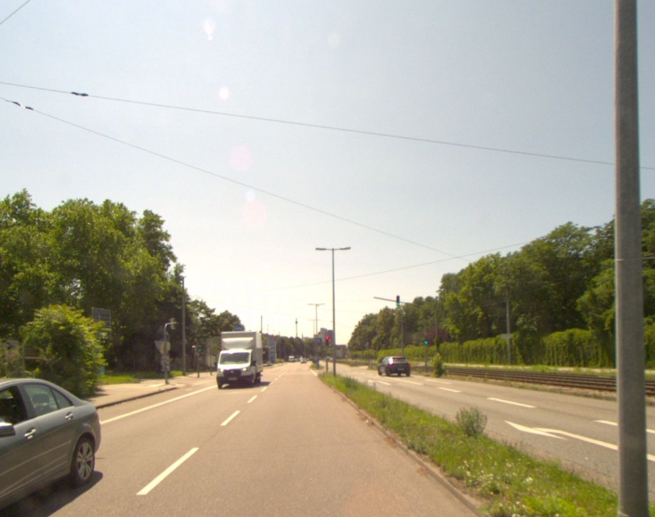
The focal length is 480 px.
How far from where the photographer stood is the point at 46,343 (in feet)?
59.2

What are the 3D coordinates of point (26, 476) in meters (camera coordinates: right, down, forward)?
(-3.08, 2.17, 4.27)

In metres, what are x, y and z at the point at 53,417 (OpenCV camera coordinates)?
(-3.55, 2.01, 5.59)

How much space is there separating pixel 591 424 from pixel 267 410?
888 cm

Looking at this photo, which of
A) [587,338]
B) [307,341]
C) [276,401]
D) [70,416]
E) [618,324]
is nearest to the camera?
[618,324]

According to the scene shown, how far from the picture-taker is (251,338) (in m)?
28.3

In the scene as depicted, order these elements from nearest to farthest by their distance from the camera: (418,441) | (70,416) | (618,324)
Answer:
(618,324), (70,416), (418,441)

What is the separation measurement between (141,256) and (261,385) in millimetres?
34130

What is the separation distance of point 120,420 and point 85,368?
25.8 feet

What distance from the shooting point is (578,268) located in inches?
1975

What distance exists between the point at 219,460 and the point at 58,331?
47.9 feet

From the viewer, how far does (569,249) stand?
164 ft

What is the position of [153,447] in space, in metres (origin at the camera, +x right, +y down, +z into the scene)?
(-3.47, 3.70, 8.62)

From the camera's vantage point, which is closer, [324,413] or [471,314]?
[324,413]

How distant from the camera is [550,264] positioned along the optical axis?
168 ft

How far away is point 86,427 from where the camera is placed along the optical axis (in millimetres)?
5716

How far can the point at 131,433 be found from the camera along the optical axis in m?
10.6

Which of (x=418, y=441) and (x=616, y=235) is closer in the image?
(x=616, y=235)

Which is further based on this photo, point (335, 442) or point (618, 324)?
point (335, 442)

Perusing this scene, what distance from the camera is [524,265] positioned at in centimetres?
4863

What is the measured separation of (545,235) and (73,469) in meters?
55.0

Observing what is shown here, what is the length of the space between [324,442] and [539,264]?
146 feet

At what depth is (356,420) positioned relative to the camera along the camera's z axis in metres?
11.4
